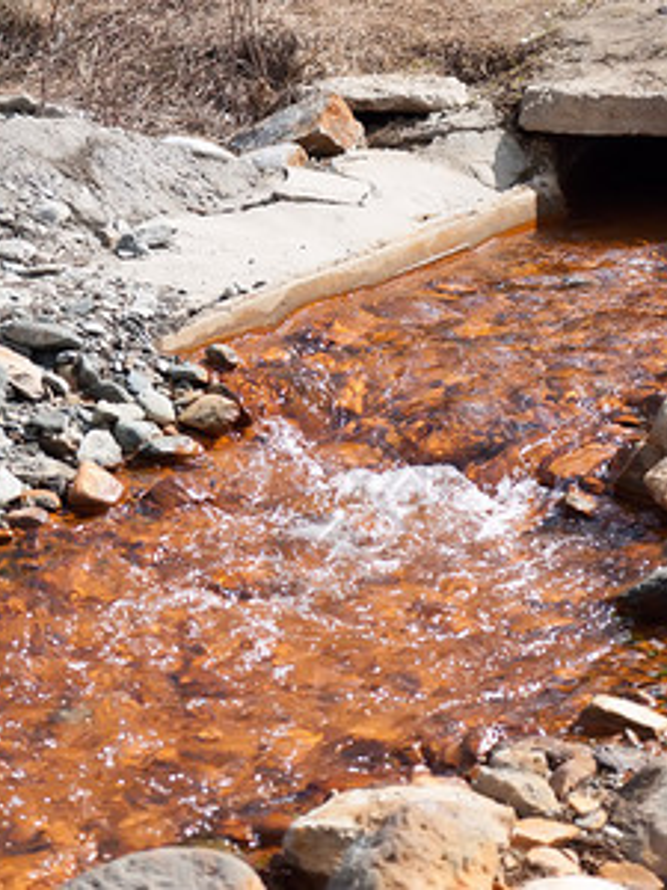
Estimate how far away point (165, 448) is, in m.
5.846
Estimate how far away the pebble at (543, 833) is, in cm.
334.5
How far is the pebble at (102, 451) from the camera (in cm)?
577.7
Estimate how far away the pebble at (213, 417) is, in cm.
608.6
